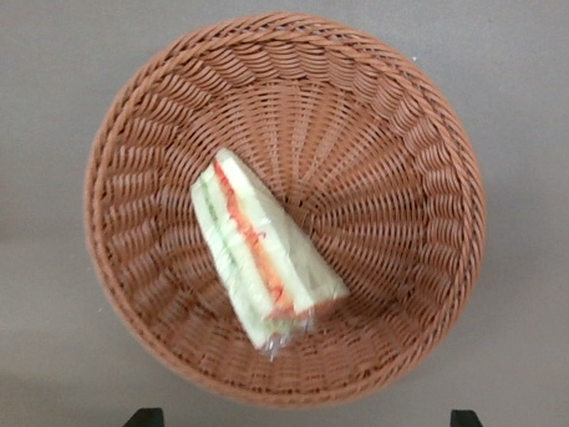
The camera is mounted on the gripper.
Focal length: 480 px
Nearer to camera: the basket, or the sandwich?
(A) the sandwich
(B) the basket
A
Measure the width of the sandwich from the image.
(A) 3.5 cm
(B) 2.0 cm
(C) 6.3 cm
C
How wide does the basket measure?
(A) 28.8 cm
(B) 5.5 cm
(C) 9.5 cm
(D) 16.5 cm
A
